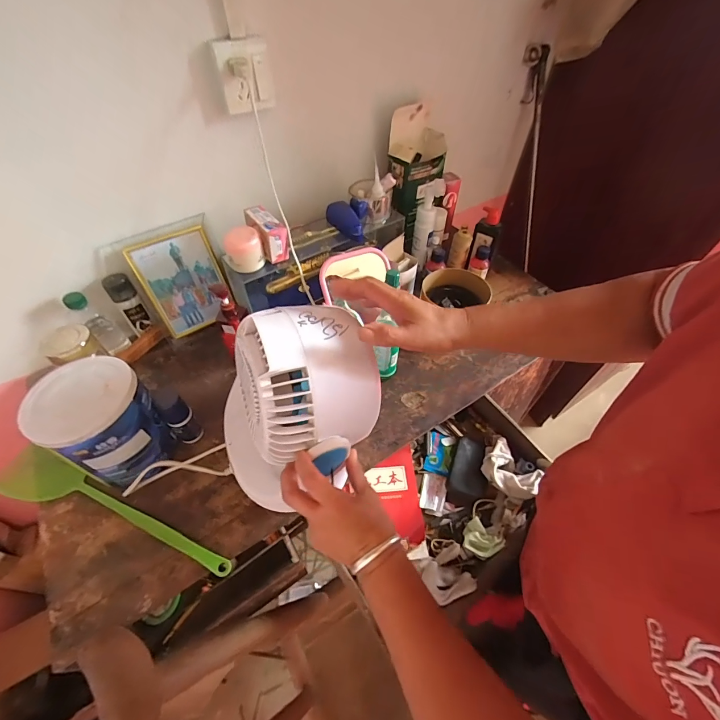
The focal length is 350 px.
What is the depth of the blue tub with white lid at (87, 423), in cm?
52.4
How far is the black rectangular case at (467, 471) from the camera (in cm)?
69.5
